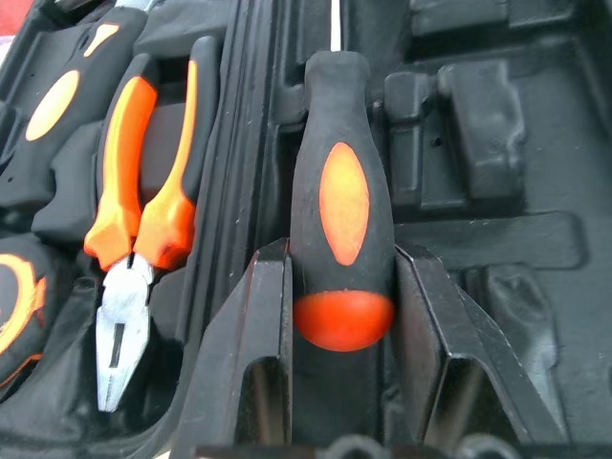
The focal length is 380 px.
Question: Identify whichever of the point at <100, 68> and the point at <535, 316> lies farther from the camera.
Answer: The point at <100, 68>.

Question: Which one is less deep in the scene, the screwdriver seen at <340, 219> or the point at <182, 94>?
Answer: The screwdriver seen at <340, 219>.

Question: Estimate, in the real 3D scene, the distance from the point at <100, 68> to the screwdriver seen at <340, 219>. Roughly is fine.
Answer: 6 inches.

